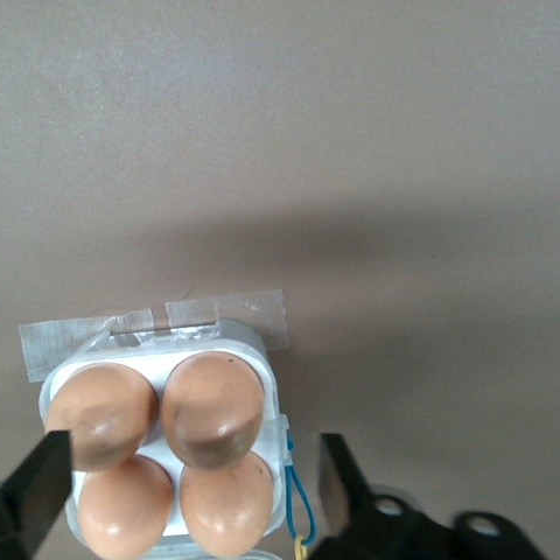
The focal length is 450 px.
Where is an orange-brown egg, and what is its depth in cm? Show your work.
Pixel: (126, 498)
Opposite edges: (81, 528), (172, 491)
Size in the image = √((172 − 81)² + (528 − 491)²) = 98 px
Real size ≈ 4.0 cm
Distance from the camera = focal length × real size ÷ size in the image = 450 × 4.0 ÷ 98 = 18.4 cm
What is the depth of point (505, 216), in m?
0.21
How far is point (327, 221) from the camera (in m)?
0.21
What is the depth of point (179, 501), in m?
0.20
